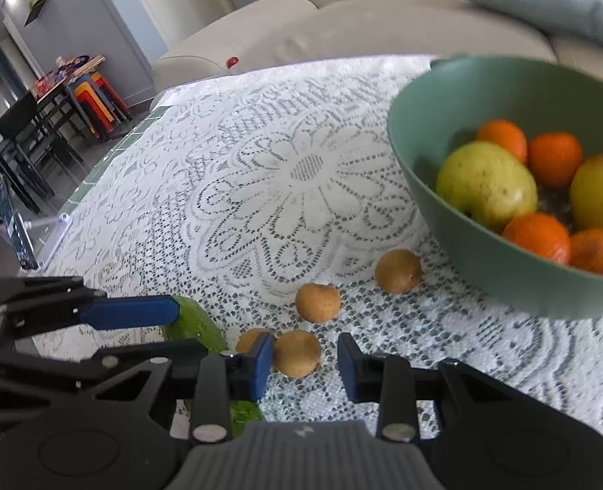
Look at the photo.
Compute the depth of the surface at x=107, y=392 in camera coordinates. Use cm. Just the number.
7
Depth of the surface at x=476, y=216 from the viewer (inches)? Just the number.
6
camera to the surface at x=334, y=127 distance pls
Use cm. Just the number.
32
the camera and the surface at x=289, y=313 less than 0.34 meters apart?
yes
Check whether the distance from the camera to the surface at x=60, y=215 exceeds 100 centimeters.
no
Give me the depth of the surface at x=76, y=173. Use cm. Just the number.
228
